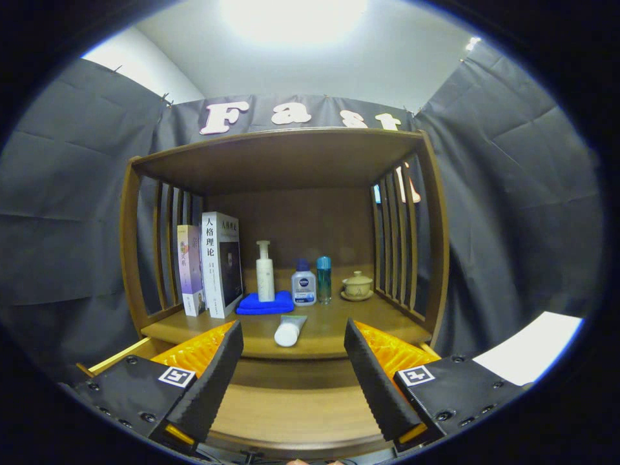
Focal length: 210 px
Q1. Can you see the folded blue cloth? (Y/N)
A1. Y

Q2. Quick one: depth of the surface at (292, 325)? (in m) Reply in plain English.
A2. In this image, the depth of the surface at (292, 325) is roughly 0.298 metres.

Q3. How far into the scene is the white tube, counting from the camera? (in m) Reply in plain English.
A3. In this image, the depth of the white tube is roughly 0.285 metres.

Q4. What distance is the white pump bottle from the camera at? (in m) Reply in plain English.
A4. The distance from the camera to the white pump bottle is 0.505 metres.

